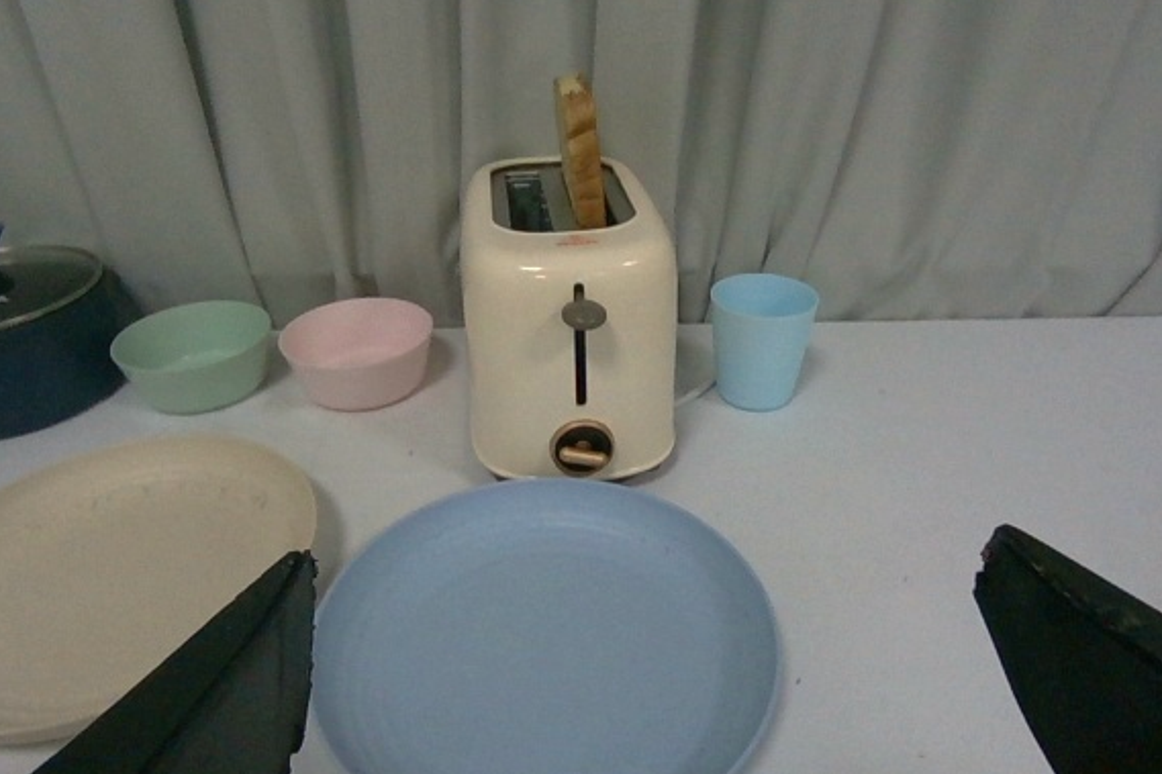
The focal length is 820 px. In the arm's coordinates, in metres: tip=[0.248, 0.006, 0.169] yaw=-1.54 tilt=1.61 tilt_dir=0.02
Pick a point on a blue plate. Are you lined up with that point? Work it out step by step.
Blue plate: pixel (544, 674)
Where the gripper would land, going straight down: below the picture
Error right in the picture ≈ -0.017 m
Error up in the picture ≈ 0.206 m
Picture right, in the arm's axes = (cos(yaw), sin(yaw)) = (cos(-1.54), sin(-1.54)) = (0.031, -1.000)
Picture up, in the arm's axes = (-sin(yaw), cos(yaw)) = (1.000, 0.031)
Move = error right · picture right + error up · picture up = -0.017 · (0.031, -1.000) + 0.206 · (1.000, 0.031) = (0.205, 0.023) m
New position = tip + move = (0.248, 0.006) + (0.205, 0.023) = (0.453, 0.029) m
Length of the move = √(0.205² + 0.023²) = 0.206 m
Lined up (within 0.02 m)? 0.206 ≥ 0.02, so no
